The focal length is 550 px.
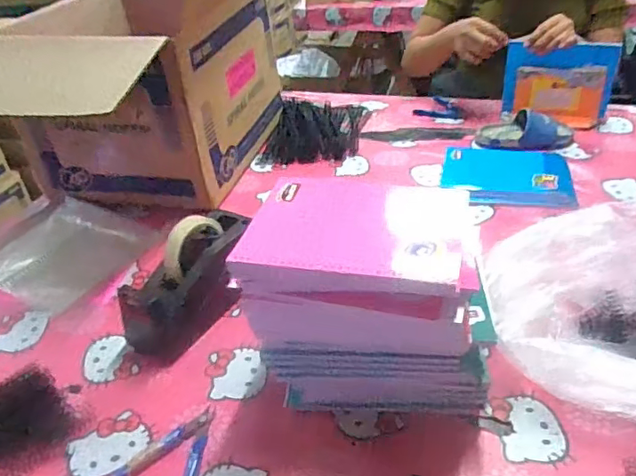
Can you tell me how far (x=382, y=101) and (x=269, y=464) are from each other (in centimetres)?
96.8

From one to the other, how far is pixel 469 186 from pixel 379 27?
1.427 metres

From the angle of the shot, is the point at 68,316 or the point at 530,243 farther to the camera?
the point at 68,316

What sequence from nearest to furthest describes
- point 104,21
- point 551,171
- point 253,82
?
point 551,171
point 253,82
point 104,21

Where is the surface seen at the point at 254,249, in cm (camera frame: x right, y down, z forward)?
(-5.8, 1.1, 50.8)

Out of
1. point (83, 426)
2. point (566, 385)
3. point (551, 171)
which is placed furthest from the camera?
point (551, 171)

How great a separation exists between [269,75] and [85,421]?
32.23 inches

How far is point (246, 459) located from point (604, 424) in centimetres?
36.6

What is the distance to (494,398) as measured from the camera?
598 mm

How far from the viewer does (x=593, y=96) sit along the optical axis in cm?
108.0

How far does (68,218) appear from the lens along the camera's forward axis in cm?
96.0

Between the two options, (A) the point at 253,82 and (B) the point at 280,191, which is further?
(A) the point at 253,82

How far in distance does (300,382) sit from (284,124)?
0.700 m

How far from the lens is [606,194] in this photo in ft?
3.001

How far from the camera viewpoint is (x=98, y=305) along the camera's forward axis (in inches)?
30.55

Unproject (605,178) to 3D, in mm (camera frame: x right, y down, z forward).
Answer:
(495, -102, 950)

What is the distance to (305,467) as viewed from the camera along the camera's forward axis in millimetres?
556

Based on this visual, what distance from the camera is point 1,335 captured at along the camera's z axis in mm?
749

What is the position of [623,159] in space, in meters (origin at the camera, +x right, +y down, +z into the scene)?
(0.553, -0.143, 1.000)

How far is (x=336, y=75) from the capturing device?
8.727 feet

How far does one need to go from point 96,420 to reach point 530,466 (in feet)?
1.498

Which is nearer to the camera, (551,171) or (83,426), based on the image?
(83,426)

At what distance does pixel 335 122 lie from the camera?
120.1 cm
